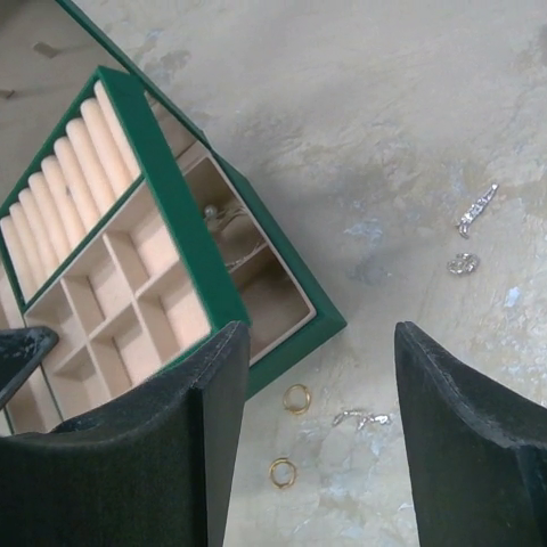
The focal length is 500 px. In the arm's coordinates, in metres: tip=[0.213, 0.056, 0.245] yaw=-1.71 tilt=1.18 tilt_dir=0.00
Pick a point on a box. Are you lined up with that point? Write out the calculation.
Box: pixel (16, 119)
Going straight down, the gripper lands at: (426, 379)
Gap right in the image ≈ -0.248 m
Gap up in the image ≈ 0.172 m
Image right, in the arm's axes = (cos(yaw), sin(yaw)) = (cos(-1.71), sin(-1.71)) = (-0.139, -0.990)
Image up, in the arm's axes = (-sin(yaw), cos(yaw)) = (0.990, -0.139)
Move = gap right * image right + gap up * image up = -0.248 * (-0.139, -0.990) + 0.172 * (0.990, -0.139) = (0.205, 0.222) m
New position = tip + move = (0.213, 0.056) + (0.205, 0.222) = (0.418, 0.278) m
Length of the move = sqrt(0.205^2 + 0.222^2) = 0.302 m
Lined up (within 0.02 m)? 0.302 >= 0.02, so no
